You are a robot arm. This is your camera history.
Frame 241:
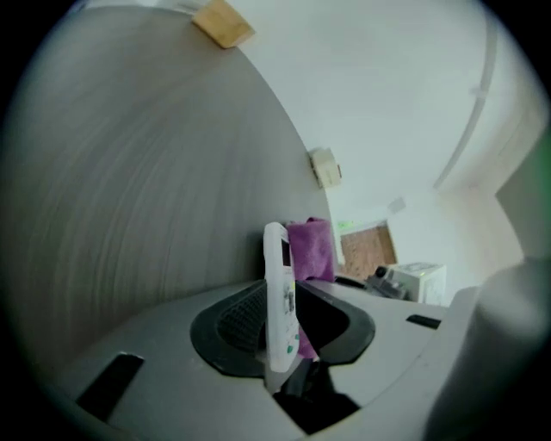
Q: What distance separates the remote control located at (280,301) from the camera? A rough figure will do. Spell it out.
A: ten centimetres
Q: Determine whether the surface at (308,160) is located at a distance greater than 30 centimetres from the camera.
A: yes
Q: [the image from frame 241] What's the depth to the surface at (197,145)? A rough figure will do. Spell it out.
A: eight centimetres
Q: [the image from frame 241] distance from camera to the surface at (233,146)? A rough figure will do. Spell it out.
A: twelve centimetres
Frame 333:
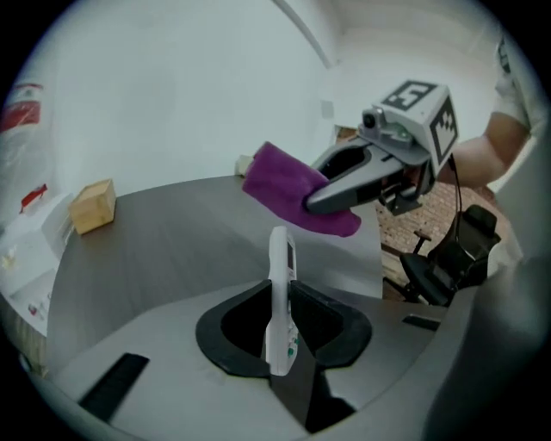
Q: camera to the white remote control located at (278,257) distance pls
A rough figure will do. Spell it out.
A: eleven centimetres
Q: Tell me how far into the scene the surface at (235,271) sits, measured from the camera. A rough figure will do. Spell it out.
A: nineteen centimetres
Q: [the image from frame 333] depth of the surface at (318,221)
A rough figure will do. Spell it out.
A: fifteen centimetres
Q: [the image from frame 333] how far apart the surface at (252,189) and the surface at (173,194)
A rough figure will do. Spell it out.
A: forty-seven centimetres
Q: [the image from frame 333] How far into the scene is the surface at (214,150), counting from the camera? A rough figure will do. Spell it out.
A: sixty centimetres
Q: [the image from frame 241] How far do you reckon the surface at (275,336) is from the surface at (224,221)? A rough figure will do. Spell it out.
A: ten centimetres
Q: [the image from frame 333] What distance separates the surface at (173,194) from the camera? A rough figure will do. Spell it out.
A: forty centimetres
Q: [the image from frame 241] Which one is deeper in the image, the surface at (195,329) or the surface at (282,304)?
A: the surface at (282,304)
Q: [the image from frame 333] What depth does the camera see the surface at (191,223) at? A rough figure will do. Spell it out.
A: twenty-eight centimetres
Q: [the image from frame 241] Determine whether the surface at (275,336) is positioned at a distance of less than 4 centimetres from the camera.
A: no
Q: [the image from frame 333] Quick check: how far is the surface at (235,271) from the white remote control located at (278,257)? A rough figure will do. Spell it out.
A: eleven centimetres
